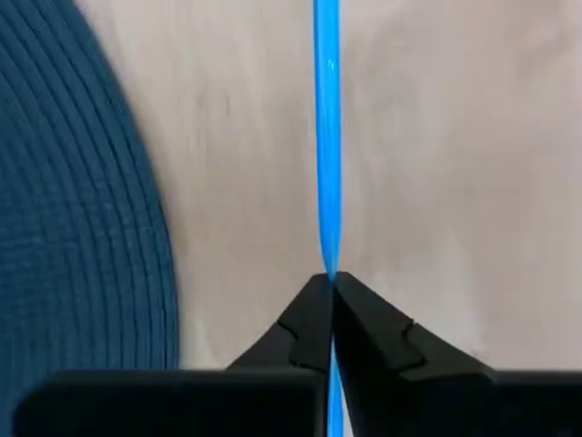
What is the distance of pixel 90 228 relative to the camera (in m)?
0.119

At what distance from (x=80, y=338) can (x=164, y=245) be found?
0.137 feet

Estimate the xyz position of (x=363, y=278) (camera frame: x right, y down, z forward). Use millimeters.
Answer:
(24, 20, 130)

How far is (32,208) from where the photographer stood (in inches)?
4.62

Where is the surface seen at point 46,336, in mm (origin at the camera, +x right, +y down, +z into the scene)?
(-79, 38, 125)

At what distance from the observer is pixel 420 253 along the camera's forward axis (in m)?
0.129

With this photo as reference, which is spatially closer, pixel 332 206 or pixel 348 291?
pixel 348 291

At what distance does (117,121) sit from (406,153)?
0.087 m

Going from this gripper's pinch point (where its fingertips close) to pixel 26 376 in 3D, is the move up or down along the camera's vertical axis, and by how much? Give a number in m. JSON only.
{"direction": "down", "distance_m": 0.033}

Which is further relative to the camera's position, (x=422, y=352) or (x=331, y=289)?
(x=331, y=289)

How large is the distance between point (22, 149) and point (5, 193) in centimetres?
1.5

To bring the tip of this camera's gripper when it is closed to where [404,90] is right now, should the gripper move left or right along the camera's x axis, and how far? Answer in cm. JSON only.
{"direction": "right", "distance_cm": 2.4}

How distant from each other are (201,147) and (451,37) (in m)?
0.082

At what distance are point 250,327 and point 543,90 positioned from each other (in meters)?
0.119

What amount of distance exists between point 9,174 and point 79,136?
25mm

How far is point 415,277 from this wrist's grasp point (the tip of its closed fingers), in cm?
3.7

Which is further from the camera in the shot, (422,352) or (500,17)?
(500,17)

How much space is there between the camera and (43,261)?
0.396 ft

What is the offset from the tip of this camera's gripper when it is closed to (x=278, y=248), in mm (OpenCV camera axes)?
(-14, -10, 18)

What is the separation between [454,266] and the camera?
0.425 ft

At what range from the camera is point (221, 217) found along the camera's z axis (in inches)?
4.89

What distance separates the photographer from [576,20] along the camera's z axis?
116 mm

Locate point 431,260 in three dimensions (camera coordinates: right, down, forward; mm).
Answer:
(46, 14, 129)

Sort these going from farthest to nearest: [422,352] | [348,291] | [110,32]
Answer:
[110,32]
[348,291]
[422,352]

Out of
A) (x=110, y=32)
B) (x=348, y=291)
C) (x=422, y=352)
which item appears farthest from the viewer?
(x=110, y=32)

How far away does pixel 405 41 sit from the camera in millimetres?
116

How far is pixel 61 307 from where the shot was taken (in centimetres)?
12.3
